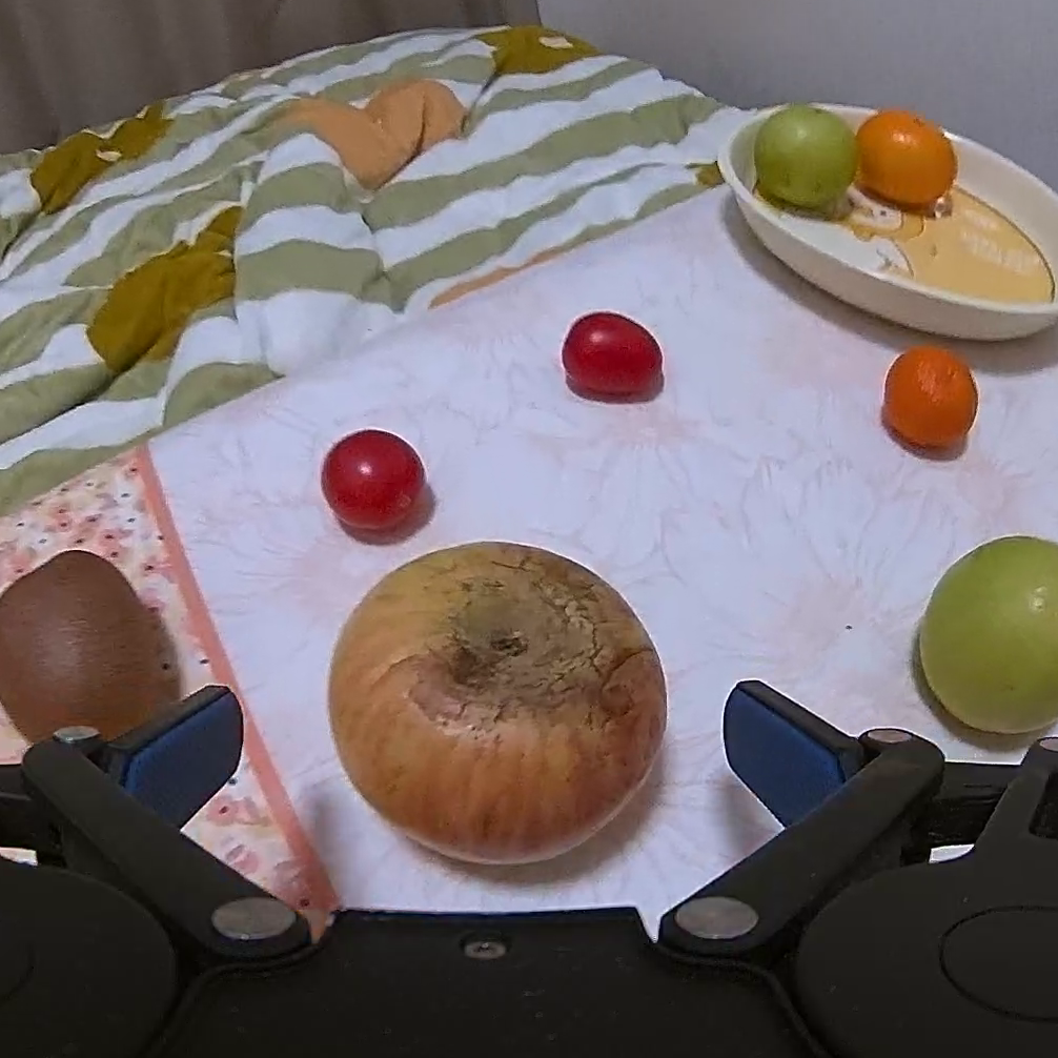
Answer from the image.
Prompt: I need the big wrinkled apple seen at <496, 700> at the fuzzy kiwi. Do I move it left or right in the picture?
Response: Left.

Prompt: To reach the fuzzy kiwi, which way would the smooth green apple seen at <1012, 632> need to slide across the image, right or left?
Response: Left.

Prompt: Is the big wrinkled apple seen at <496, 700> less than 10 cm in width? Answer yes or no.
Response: Yes.

